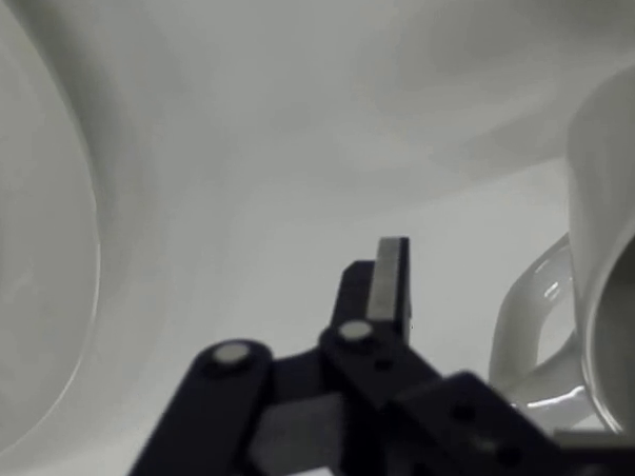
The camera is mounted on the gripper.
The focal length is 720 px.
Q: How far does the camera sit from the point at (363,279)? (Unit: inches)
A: Maybe 5.6 in.
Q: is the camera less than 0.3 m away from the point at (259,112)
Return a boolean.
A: true
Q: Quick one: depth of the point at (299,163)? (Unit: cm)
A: The camera is 25.5 cm from the point at (299,163).
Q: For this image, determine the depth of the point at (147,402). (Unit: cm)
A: I'd estimate 31.3 cm.
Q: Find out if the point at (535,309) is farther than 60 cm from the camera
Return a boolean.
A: false
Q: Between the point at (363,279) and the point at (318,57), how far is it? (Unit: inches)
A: My estimate is 4.6 in.
